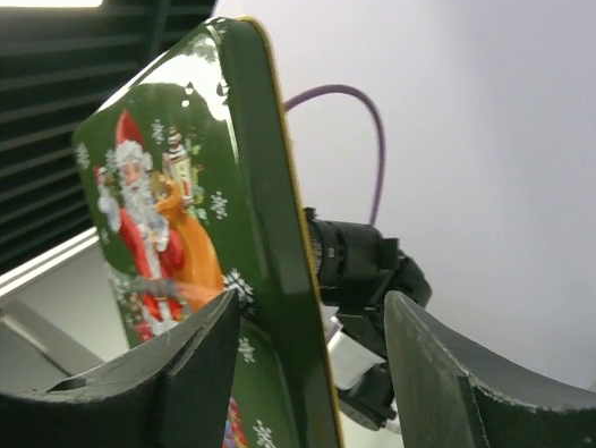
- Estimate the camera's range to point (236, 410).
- Approximately 18.2 centimetres.
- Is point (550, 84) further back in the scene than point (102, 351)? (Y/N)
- N.
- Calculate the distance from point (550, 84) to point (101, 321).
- Approximately 273.9 centimetres.
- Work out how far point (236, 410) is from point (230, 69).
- Approximately 13.2 centimetres.
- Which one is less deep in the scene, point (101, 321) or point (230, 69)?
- Point (230, 69).
